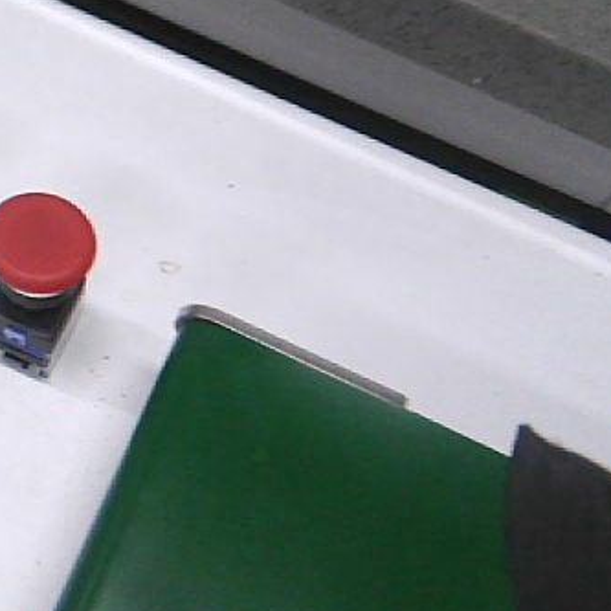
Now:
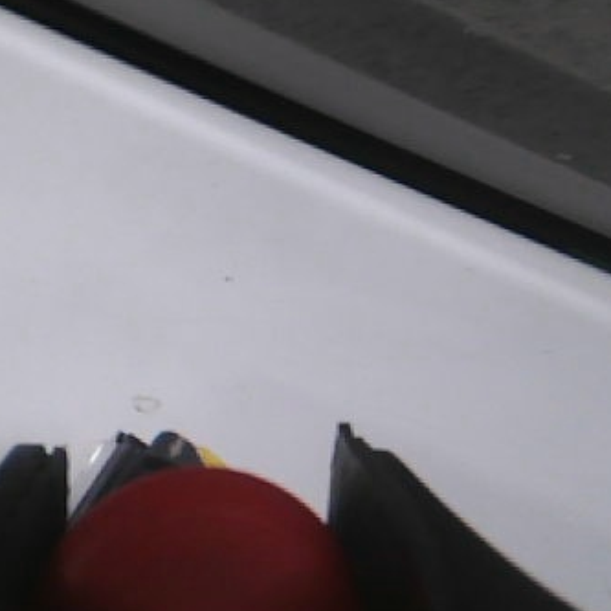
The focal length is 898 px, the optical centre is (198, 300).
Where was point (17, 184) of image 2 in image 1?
[63, 111]
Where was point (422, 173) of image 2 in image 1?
[371, 123]
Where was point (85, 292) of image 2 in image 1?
[114, 186]
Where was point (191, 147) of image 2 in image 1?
[195, 96]
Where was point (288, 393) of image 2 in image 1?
[272, 265]
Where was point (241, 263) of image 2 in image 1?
[233, 175]
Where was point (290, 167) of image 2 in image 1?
[270, 114]
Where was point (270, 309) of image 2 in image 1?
[257, 207]
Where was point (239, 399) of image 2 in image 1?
[234, 266]
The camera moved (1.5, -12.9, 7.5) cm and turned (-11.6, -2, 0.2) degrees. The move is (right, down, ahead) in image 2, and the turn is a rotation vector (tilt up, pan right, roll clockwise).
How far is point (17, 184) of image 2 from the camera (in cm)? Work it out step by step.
Same point in image 1: (63, 111)
Lens distortion: small
With the camera's turn undone = (63, 111) rotated by (11.6, 2, -0.2) degrees = (86, -88)
Disparity in y = -88 - 184 = -272 px
Pixels from centre = -88 - 300 = -388 px
Depth = (focal length * move down - pixels from centre * move ahead) / disparity = (898 * (-12.9) - (-388) * 7.5) / (-272) = (-11584.2 - (-2910)) / (-272) = -8674.2 / (-272) = 31.9 cm
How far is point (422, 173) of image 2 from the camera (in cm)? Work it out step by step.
Same point in image 1: (371, 123)
Lens distortion: small
With the camera's turn undone = (371, 123) rotated by (11.6, 2, -0.2) degrees = (415, -80)
Disparity in y = -80 - 173 = -253 px
Pixels from centre = -80 - 300 = -380 px
Depth = (focal length * move down - pixels from centre * move ahead) / disparity = (898 * (-12.9) - (-380) * 7.5) / (-253) = (-11584.2 - (-2850)) / (-253) = -8734.2 / (-253) = 34.5 cm
